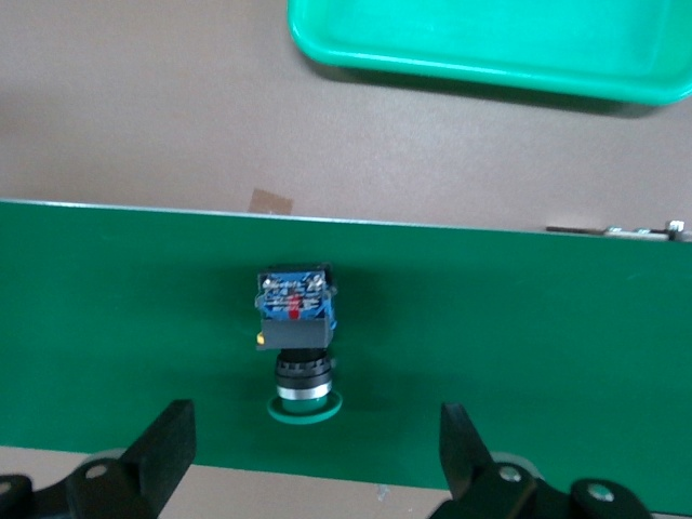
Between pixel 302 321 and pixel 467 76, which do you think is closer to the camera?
pixel 302 321

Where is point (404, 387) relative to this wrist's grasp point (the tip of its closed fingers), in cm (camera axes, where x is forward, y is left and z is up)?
(6.4, -4.1, -0.9)

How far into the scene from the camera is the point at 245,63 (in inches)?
11.07

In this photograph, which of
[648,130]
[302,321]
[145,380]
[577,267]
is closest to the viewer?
[302,321]

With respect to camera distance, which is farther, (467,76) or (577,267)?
(467,76)

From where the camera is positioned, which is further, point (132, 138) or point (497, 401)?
point (132, 138)

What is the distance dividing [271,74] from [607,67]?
0.217 m

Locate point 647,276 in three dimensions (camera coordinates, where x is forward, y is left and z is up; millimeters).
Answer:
(214, -154, -8)

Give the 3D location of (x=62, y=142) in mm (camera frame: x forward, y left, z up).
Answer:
(297, 206, 85)

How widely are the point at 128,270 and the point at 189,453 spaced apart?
0.124 meters

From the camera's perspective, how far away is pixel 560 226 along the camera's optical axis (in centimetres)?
28.1

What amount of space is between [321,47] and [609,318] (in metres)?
0.224

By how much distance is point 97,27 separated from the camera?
0.286 metres

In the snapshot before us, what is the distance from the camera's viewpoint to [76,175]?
300mm

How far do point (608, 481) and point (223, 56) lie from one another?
0.303m

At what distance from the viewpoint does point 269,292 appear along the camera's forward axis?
0.640 ft

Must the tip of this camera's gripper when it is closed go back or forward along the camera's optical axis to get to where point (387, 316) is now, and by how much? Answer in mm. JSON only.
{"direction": "forward", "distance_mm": 60}

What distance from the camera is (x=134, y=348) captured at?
0.773 feet

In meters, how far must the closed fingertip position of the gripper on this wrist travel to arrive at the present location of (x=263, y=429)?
0.088

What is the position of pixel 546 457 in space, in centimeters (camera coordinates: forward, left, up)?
(22.6, -10.8, -10.7)

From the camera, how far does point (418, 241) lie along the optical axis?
0.219 m

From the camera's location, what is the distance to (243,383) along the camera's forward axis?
0.766 ft

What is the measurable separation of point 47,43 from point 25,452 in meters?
0.311

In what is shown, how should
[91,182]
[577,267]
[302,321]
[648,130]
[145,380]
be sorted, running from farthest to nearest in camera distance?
[91,182] > [648,130] > [145,380] > [577,267] > [302,321]

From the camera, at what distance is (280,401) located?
8.79 inches

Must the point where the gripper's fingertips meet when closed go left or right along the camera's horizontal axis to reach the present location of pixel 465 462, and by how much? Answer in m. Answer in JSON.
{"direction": "right", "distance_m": 0.043}

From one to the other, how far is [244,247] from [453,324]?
119 millimetres
